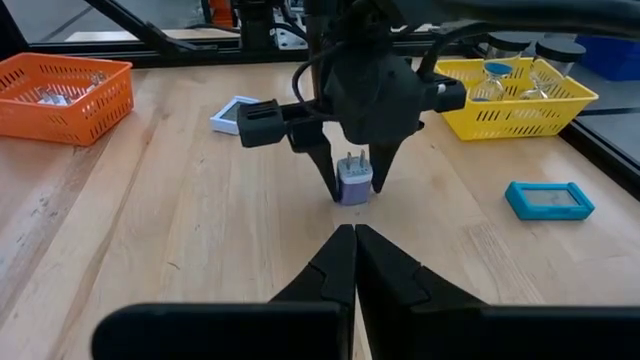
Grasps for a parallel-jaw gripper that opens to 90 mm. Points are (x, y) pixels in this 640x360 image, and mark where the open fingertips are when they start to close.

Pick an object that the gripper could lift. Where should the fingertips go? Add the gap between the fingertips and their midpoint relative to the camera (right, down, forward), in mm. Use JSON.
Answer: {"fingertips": [[537, 177], [595, 240]], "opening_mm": 81, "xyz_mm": [226, 24, 302]}

